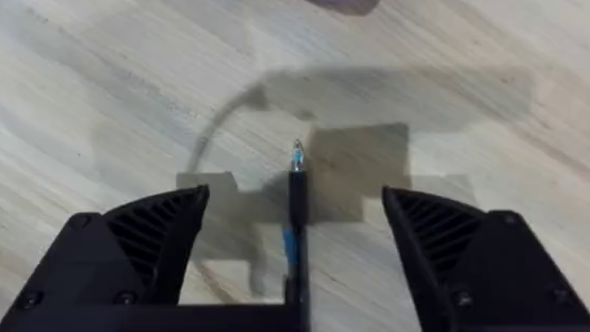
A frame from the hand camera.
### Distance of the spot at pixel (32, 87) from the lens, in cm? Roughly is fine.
Maybe 24 centimeters.

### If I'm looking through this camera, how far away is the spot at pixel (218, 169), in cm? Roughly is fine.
The spot at pixel (218, 169) sits about 25 centimeters away.

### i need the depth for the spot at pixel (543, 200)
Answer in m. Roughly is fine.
Depth: 0.24 meters.

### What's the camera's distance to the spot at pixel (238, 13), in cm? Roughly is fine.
It's about 23 centimeters away.

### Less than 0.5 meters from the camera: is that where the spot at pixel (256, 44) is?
yes

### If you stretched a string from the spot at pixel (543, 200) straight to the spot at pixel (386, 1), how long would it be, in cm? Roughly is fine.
Close to 15 centimeters.

